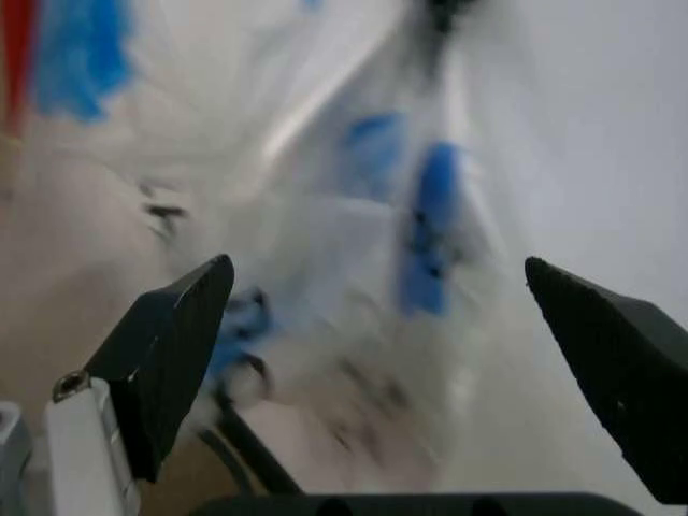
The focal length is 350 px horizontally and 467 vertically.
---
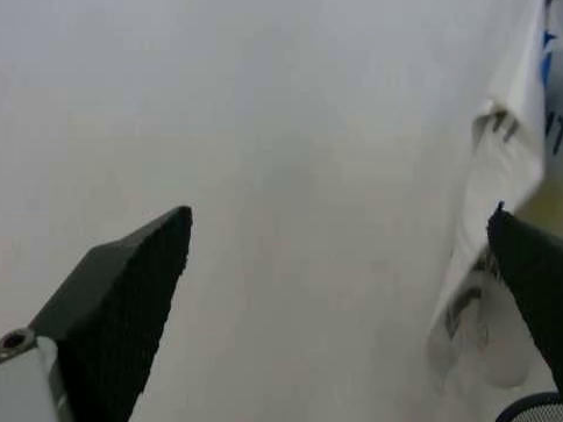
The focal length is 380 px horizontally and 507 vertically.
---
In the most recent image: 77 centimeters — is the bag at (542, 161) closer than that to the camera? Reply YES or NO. YES.
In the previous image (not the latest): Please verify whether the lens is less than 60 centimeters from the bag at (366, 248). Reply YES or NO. YES.
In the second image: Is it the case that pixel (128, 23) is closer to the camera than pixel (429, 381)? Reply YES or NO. YES.
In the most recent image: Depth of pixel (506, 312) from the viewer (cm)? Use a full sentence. The range from the camera to pixel (506, 312) is 46.3 centimeters.
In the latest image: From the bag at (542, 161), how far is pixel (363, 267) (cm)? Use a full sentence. The straight-line distance between the bag at (542, 161) and pixel (363, 267) is 22.8 centimeters.
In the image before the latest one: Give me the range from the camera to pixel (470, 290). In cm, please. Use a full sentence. From where the picture was taken, pixel (470, 290) is about 29.6 centimeters away.
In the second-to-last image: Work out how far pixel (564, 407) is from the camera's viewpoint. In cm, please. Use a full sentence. Seen from the camera, pixel (564, 407) lies at a depth of 31.9 centimeters.
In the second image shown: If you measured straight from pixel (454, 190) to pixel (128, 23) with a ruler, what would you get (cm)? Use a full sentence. The Euclidean distance from pixel (454, 190) to pixel (128, 23) measures 42.9 centimeters.
